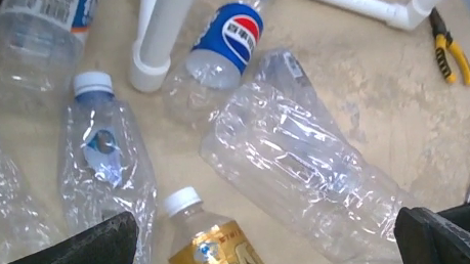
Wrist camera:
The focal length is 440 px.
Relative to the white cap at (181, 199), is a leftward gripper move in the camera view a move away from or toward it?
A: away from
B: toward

B

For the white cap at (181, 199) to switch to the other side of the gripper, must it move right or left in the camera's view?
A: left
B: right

B

